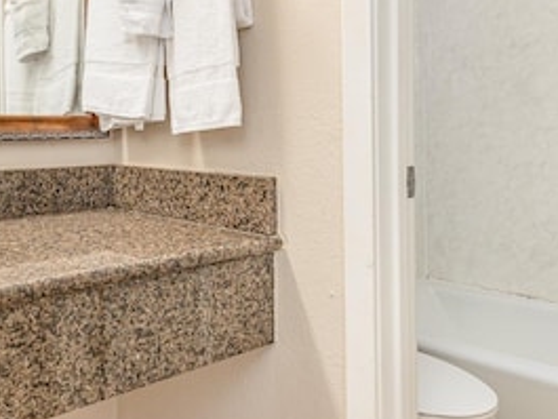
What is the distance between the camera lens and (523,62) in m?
2.47

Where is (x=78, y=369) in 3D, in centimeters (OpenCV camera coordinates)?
(-31, 24, 91)

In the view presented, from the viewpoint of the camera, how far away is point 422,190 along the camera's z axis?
9.17 feet

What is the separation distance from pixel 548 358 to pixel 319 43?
180cm

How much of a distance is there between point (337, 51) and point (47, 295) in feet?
2.16

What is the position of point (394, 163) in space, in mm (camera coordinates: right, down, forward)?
(191, -87, 1105)

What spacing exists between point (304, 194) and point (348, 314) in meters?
0.23

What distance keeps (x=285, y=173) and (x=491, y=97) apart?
5.27 feet

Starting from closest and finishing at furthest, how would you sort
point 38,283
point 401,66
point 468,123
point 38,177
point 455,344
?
point 38,283, point 401,66, point 38,177, point 455,344, point 468,123

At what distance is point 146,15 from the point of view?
4.02 feet

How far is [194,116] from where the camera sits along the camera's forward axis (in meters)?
1.23

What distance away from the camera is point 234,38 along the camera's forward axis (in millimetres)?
1173

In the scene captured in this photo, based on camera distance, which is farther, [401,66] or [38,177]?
[38,177]

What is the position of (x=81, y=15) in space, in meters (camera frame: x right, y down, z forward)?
(-0.52, -0.51, 1.47)

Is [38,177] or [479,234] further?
[479,234]

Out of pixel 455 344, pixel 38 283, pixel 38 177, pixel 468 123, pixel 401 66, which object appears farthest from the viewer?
pixel 468 123

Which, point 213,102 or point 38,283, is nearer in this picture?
point 38,283

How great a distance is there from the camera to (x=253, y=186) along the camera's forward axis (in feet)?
4.12

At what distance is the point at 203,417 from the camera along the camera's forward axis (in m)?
1.47

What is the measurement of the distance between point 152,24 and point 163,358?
68 centimetres

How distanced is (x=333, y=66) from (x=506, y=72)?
1.61 meters

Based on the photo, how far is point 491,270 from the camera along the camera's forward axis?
266 cm

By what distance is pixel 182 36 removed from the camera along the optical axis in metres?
1.23
